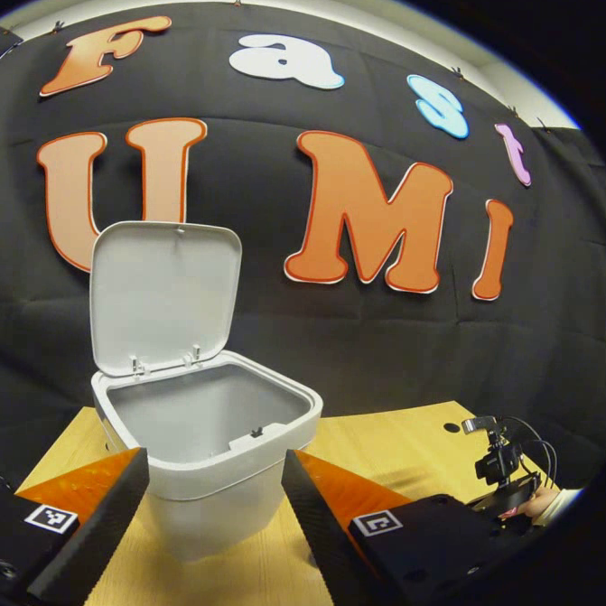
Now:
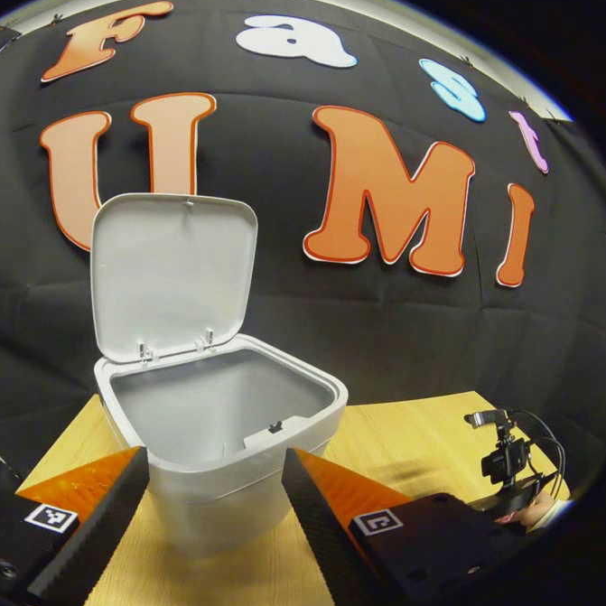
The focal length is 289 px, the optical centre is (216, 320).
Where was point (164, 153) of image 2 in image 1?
[157, 179]
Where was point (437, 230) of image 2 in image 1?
[413, 250]
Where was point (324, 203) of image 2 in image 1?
[305, 227]
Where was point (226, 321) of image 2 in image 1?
[212, 338]
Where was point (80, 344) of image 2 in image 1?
[69, 359]
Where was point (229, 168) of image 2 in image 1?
[217, 191]
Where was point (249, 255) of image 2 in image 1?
[234, 277]
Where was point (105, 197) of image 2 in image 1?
[100, 219]
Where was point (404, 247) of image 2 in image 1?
[380, 267]
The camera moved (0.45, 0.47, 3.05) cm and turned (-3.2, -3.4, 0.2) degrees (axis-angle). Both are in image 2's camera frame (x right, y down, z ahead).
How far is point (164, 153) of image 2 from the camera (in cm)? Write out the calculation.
Same point in image 1: (157, 179)
Lens distortion: too large to triangulate
Depth by eye: about 36.4 cm
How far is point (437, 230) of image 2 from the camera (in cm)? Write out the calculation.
Same point in image 1: (413, 250)
Lens distortion: too large to triangulate
Depth by eye: about 39.3 cm
